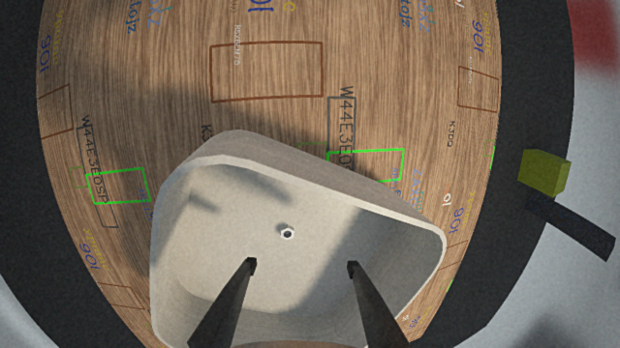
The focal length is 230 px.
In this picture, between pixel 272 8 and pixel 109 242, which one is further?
pixel 109 242

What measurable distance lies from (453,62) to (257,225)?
0.273m

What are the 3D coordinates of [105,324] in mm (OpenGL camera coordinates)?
(-2047, -1505, -1223)

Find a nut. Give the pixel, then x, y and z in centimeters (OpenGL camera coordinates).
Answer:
(289, 235), at (-2.0, -6.0, -21.4)

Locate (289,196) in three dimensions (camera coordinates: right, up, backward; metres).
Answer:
(-0.019, -0.021, -0.204)

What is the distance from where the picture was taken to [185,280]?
213mm

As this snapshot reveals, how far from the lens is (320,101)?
0.605 feet

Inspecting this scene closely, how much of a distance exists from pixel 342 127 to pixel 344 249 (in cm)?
13.3

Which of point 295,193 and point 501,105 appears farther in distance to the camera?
point 501,105

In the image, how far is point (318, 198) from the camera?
0.211 m

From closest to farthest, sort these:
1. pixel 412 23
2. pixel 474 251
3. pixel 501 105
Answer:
pixel 412 23
pixel 501 105
pixel 474 251

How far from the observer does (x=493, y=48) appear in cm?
19.9

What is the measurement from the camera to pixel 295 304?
257mm

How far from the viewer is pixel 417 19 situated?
173mm

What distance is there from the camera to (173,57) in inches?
5.73

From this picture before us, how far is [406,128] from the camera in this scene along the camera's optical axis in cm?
20.9

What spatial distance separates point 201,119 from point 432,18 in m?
0.249

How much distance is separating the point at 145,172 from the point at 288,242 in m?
0.155

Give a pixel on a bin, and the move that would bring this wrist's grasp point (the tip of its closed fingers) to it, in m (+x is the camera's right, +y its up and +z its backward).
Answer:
[294, 268], offset (-0.011, -0.035, -0.071)
